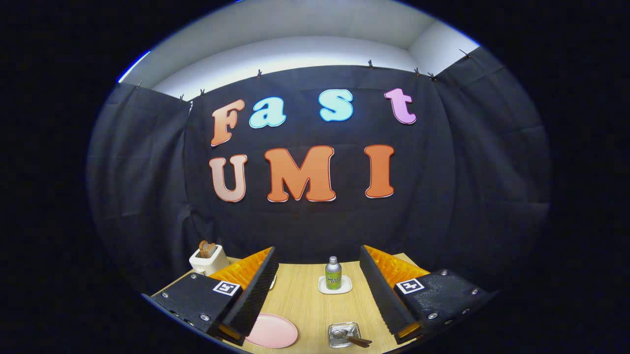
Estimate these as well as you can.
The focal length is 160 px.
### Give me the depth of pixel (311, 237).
0.816 m

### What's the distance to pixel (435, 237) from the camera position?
0.750 m

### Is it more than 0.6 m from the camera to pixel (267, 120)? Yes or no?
yes

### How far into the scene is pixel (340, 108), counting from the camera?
0.790 m

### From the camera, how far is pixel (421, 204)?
0.769 m

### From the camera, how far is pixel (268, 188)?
0.827 m

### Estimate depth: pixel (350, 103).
0.786 m

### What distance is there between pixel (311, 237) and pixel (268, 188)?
0.374 m

